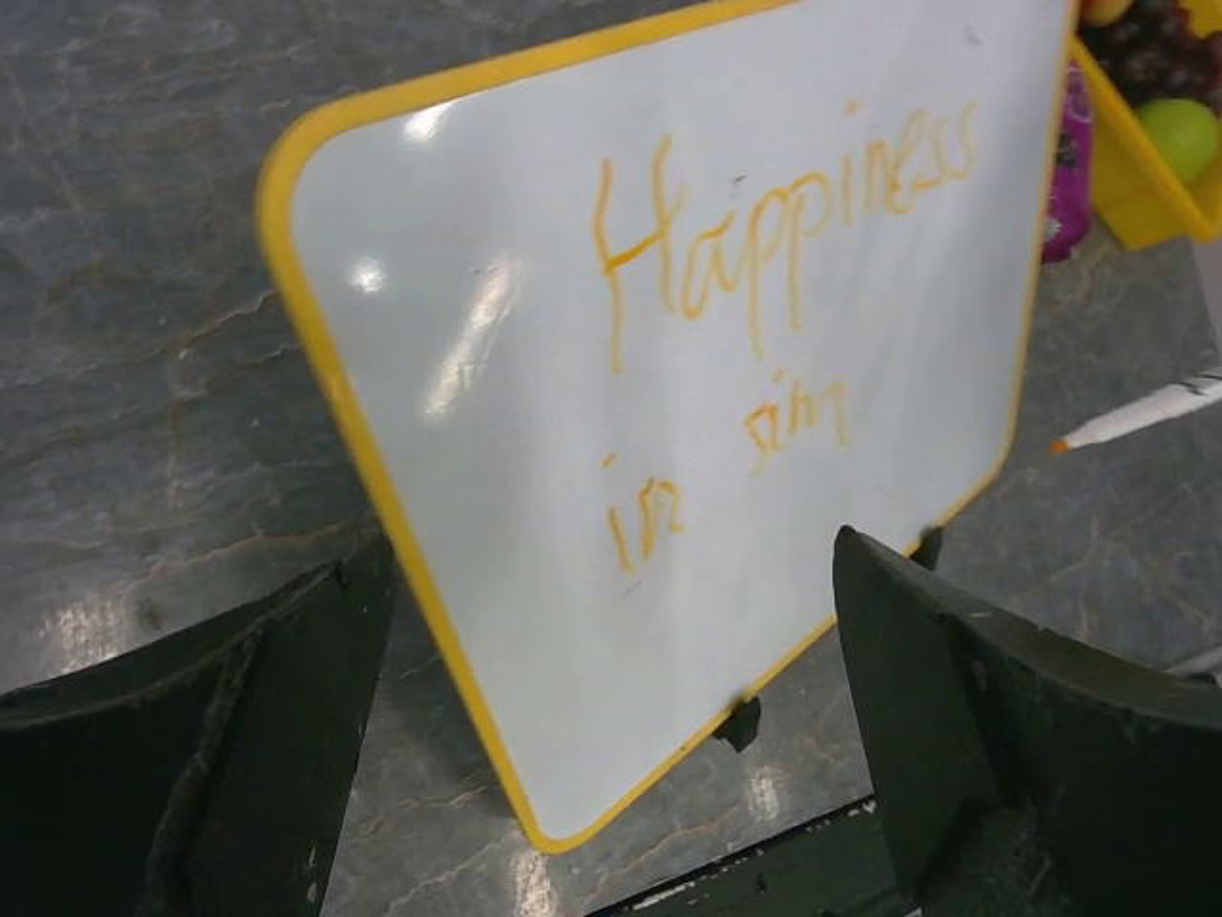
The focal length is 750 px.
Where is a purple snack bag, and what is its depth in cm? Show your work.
Pixel: (1066, 220)
Edge pixels: (1061, 259), (1088, 91)
Size in the image = sqrt((1088 - 1061)**2 + (259 - 91)**2) = 170 px
Physical size ~ 11.1 cm
Distance = focal length * physical size / size in the image = 750 * 11.1 / 170 = 49.0 cm
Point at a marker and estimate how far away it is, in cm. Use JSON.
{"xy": [1165, 405], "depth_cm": 23.9}
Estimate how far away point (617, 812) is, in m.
0.310
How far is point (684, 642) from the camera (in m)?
0.297
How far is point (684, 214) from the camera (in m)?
0.214
